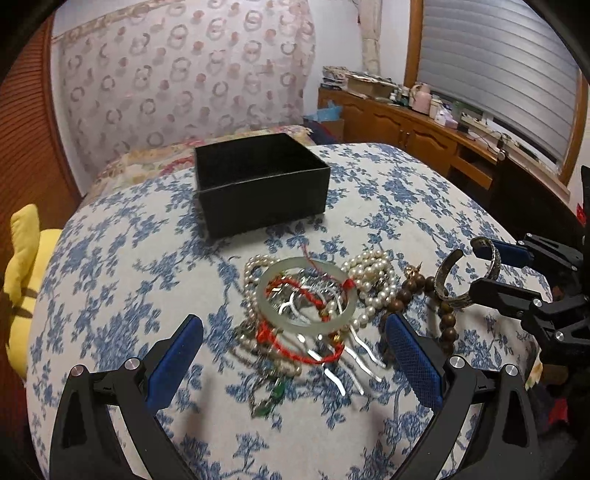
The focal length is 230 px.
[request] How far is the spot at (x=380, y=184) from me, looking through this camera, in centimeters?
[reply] 31.3 cm
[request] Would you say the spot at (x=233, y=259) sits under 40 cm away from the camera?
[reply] Yes
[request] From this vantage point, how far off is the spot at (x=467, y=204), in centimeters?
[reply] 30.1 cm
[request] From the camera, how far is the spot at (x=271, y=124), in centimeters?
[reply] 194.2 cm
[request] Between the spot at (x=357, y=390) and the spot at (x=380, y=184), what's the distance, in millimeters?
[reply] 282 mm
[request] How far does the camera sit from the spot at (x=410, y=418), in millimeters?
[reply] 107 mm
